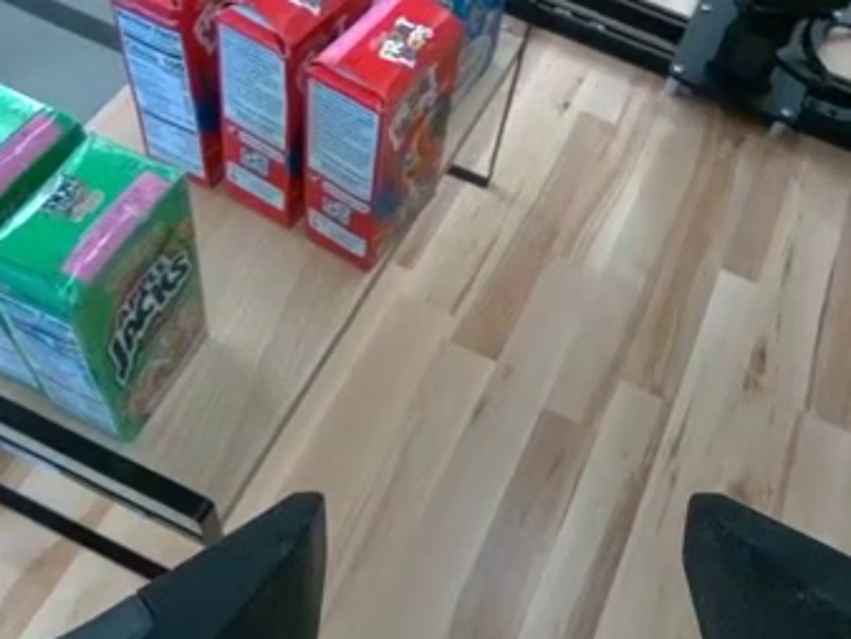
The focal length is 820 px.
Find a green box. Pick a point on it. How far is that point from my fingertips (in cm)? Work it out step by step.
Where the fingertips would meet: pixel (517, 533), depth ≈ 11.0 cm
Green box: pixel (92, 268), depth ≈ 29.0 cm
Forward = object depth − fingertip depth = 29.0 − 11.0 = 18.0 cm
Right of the fingertips ≈ -13.4 cm
Down from the fingertips ≈ -6.2 cm
Distance = √(forward² + right² + down²) = √(18.0² + (-13.4)² + (-6.2)²) = 23.3 cm
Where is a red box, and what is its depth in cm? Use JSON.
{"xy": [382, 71], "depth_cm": 35.1}
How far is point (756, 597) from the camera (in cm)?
8.6
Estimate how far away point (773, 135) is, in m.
0.77
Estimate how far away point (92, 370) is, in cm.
32.2
